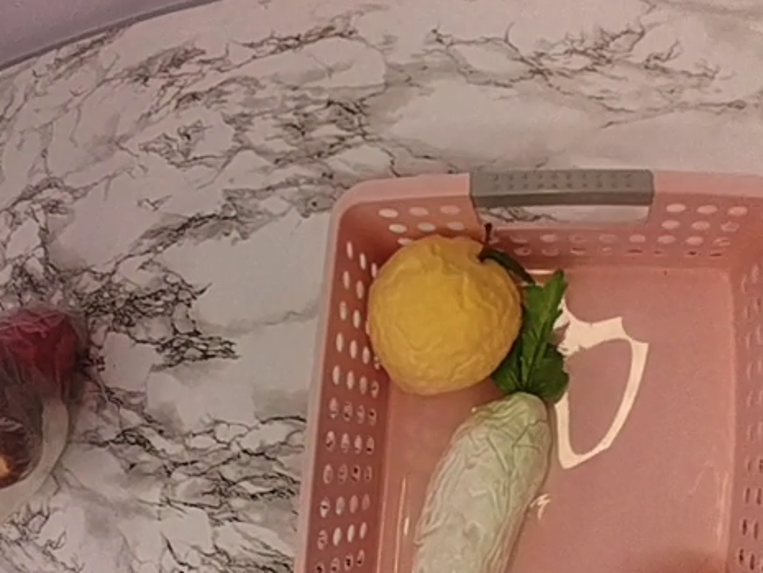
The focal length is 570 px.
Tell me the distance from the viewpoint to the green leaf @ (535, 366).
0.261 meters

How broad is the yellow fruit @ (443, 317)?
0.070 meters

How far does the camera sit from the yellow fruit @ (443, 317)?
0.237 meters

